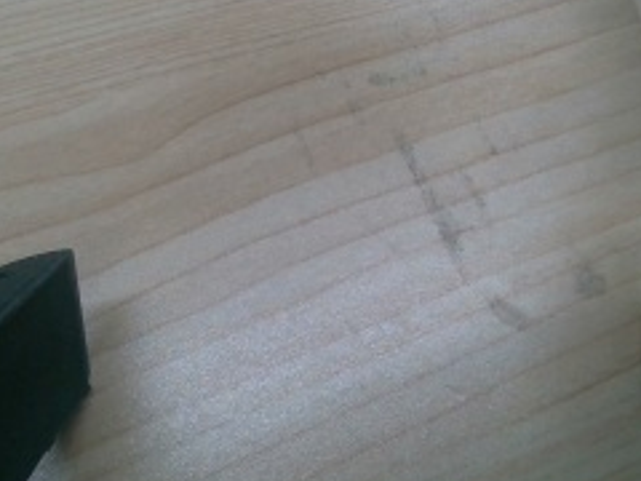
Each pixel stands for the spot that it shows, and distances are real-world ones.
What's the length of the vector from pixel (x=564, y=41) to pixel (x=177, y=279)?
About 102 millimeters.
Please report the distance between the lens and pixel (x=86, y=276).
The camera is 110 millimeters from pixel (x=86, y=276).
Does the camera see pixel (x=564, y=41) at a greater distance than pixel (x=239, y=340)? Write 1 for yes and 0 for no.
1
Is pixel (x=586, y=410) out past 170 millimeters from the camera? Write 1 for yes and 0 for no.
0
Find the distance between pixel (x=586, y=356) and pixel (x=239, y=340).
It's about 64 millimeters.
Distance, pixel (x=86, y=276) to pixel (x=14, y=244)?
My estimate is 16 millimeters.
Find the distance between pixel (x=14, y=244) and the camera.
Estimated at 112 millimeters.
